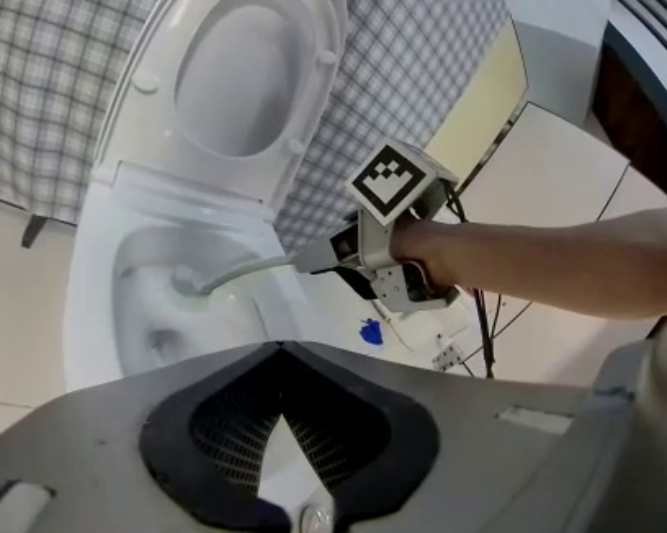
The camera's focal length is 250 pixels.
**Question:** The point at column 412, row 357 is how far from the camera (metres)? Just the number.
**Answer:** 1.432

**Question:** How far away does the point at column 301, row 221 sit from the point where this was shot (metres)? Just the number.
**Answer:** 1.083

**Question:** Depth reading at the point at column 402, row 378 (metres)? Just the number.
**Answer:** 0.085

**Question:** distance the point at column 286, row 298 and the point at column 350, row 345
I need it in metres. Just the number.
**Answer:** 0.798

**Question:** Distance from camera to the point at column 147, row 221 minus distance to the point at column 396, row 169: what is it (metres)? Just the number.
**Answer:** 0.093

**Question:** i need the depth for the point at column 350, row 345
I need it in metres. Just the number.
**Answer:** 1.137

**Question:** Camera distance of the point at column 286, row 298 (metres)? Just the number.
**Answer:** 0.414

